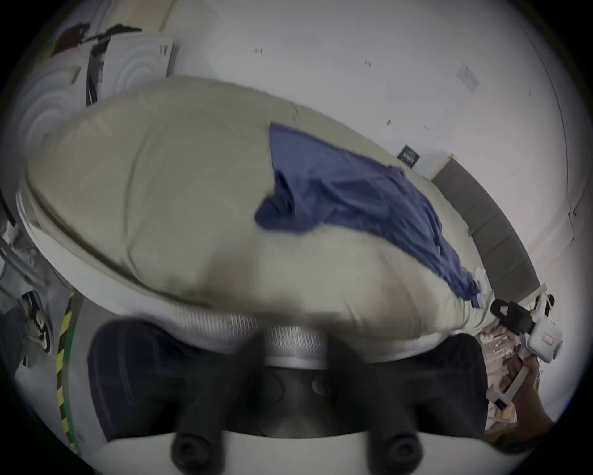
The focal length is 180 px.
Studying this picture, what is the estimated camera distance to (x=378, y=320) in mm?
189

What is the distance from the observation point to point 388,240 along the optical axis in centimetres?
28.9

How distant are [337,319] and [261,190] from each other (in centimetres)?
18.6

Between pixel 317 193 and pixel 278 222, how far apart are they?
10.0 cm

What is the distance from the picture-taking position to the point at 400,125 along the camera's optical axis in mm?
933

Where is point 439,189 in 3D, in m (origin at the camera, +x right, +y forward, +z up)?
(1.074, 1.007, 0.371)

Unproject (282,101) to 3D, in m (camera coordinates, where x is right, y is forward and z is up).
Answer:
(-0.058, 0.588, 0.570)

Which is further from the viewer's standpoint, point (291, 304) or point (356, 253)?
point (356, 253)

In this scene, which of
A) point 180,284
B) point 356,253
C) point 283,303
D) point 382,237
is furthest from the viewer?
point 382,237

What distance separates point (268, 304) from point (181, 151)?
24.8 cm

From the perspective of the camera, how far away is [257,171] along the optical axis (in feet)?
0.818

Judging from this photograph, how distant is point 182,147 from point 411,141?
142.8cm

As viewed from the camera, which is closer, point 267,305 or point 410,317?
point 267,305

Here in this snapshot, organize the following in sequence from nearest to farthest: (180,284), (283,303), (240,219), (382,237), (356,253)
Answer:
(180,284), (283,303), (240,219), (356,253), (382,237)

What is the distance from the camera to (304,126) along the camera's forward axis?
0.455 m

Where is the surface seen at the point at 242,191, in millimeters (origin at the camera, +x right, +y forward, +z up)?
(-70, 215, 60)

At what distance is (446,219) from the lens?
0.641 m

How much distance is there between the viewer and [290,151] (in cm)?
31.2

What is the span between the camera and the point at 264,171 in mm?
255

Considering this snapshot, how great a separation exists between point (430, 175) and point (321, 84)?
1.129m

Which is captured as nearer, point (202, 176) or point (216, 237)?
point (216, 237)

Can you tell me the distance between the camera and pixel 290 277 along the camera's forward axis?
177mm

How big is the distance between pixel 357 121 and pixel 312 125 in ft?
2.402
